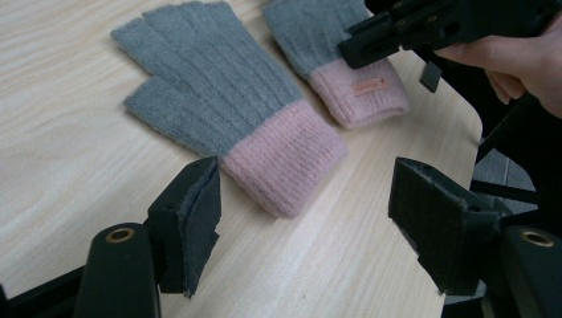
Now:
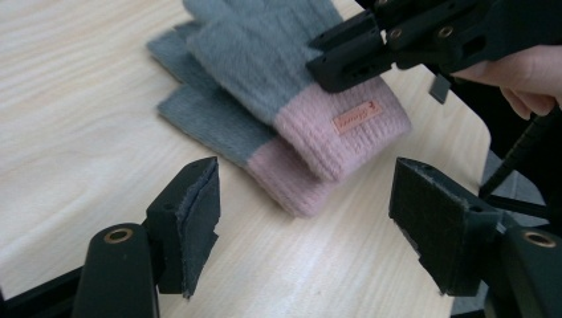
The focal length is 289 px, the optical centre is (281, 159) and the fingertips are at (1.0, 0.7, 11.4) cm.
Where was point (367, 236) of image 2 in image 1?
[355, 234]
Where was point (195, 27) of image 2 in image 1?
[166, 14]
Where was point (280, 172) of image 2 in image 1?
[260, 170]
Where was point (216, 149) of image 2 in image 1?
[190, 146]
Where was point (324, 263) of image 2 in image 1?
[308, 264]
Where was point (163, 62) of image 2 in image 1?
[131, 53]
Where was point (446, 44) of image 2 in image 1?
[432, 27]
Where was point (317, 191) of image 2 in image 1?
[299, 190]
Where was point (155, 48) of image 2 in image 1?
[121, 37]
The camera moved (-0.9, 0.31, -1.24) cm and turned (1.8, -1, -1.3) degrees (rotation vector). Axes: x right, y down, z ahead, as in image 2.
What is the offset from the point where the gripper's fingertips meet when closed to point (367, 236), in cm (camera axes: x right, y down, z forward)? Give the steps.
In image 1: (355, 234)
Lens distortion: small
Corrected for the turn = (355, 234) rotated by (-1.8, 1, 1.3) degrees = (359, 246)
Shift in y = 246 - 236 = 10 px
Pixels from centre = 246 - 159 = 87 px
Depth = (focal length × move down - pixels from centre × move ahead) / shift = (289 × 0.31 - 87 × (-1.24)) / 10 = (89.59 - (-107.88)) / 10 = 197.47 / 10 = 19.7 cm
Right of the camera = (x - centre x) × depth / focal length = (367 - 281) × 19.7 / 289 = 5.9 cm
Down from the camera = (y - centre y) × depth / focal length = (236 - 159) × 19.7 / 289 = 5.2 cm
From the fingertips = (right, down, depth) - fingertips = (5.9, 5.2, 19.7) - (1.0, 0.7, 11.4) = (4.9, 4.5, 8.3) cm
Between the fingers? no
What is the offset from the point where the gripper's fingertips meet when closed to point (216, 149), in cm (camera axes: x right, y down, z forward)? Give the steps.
In image 1: (190, 146)
Lens distortion: small
Corrected for the turn = (190, 146) rotated by (-1.8, 1, 1.3) degrees = (196, 153)
Shift in x = 196 - 216 = -20 px
Pixels from centre = 196 - 281 = -85 px
Depth = (focal length × move right - pixels from centre × move ahead) / shift = (289 × (-0.9) - (-85) × (-1.24)) / (-20) = (-260.1 - 105.4) / (-20) = -365.5 / (-20) = 18.3 cm
Right of the camera = (x - centre x) × depth / focal length = (216 - 281) × 18.3 / 289 = -4.1 cm
Down from the camera = (y - centre y) × depth / focal length = (149 - 159) × 18.3 / 289 = -0.6 cm
From the fingertips = (right, down, depth) - fingertips = (-4.1, -0.6, 18.3) - (1.0, 0.7, 11.4) = (-5.1, -1.3, 6.9) cm
Between the fingers? no
